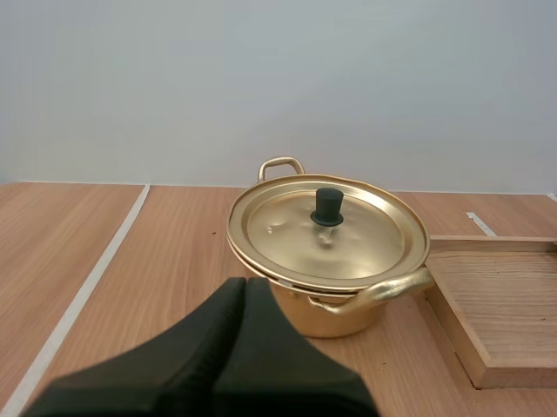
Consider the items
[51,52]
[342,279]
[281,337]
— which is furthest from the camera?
[51,52]

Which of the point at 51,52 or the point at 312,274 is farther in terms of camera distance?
the point at 51,52

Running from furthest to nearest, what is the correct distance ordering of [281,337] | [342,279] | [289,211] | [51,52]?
[51,52]
[289,211]
[342,279]
[281,337]

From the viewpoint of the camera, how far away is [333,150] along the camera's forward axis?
474 mm

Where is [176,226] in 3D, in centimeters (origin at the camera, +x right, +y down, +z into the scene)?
(-12.8, 2.2, 40.1)

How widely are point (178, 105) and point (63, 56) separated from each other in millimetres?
139

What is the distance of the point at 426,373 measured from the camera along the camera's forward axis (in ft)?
0.82

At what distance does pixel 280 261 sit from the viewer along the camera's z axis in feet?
0.82

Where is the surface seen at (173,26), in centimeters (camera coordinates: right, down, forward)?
(-12.6, -20.7, 38.2)

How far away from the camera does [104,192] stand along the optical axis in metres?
0.46

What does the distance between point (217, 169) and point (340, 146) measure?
176 mm

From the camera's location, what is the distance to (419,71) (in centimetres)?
42.2

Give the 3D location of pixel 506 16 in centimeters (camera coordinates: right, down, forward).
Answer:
(25.9, -22.5, 39.3)

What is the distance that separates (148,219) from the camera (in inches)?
16.18

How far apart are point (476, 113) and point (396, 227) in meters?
0.27

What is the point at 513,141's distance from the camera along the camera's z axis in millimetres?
479

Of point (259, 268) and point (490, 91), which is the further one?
point (490, 91)

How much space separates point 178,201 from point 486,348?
0.38 meters

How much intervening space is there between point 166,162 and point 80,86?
13.5 centimetres

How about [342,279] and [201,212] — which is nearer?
[342,279]

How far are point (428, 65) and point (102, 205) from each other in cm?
45.0

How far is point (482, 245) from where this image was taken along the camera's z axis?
37.0 centimetres

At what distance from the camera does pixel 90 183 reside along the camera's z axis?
47.9cm
